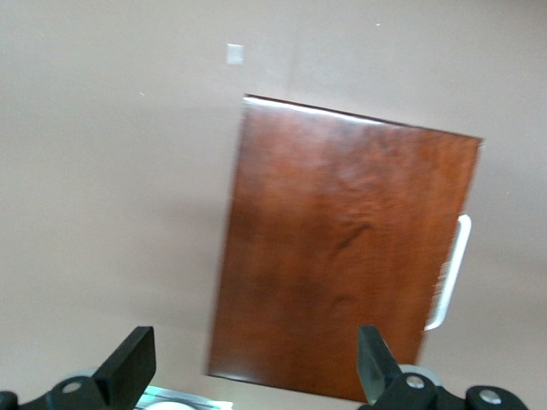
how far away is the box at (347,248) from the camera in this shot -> 38.9 cm
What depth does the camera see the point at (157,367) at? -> 67.2 cm
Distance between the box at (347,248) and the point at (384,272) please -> 5.2 cm
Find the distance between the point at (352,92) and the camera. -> 55.5 cm
